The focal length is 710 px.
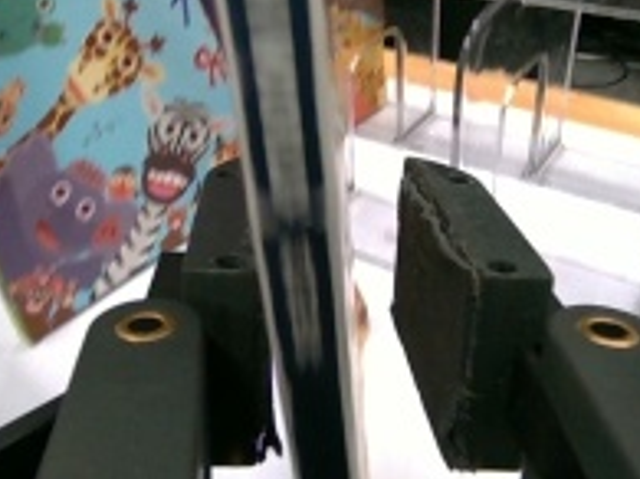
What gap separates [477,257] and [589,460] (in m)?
0.025

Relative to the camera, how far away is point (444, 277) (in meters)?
0.087

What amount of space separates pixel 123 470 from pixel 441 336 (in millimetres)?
46

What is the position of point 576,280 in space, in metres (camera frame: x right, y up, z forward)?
(0.113, -0.018, 0.324)

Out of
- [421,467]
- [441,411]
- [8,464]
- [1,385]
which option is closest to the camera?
[8,464]

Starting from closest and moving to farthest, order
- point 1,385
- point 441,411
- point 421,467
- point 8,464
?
point 8,464 → point 441,411 → point 421,467 → point 1,385

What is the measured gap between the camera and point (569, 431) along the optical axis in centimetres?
6.9

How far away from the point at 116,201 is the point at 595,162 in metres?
0.255

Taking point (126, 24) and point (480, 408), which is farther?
point (126, 24)

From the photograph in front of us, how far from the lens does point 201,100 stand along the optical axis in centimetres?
34.3

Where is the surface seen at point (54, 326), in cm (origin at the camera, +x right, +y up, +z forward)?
(-12.1, -3.9, 31.9)

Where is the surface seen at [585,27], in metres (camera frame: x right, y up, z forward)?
(0.733, 0.588, 1.982)

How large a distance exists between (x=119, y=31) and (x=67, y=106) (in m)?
0.040

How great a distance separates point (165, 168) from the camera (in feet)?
1.120

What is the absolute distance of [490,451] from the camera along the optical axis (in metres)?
0.088

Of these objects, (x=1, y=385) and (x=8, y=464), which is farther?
(x=1, y=385)

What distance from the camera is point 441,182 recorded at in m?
0.102

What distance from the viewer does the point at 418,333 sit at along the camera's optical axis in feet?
0.327

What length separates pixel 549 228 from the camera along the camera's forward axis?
0.356 metres

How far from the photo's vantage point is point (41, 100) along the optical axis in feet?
0.917

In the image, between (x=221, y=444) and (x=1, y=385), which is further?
(x=1, y=385)

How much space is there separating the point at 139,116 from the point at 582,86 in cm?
171.9
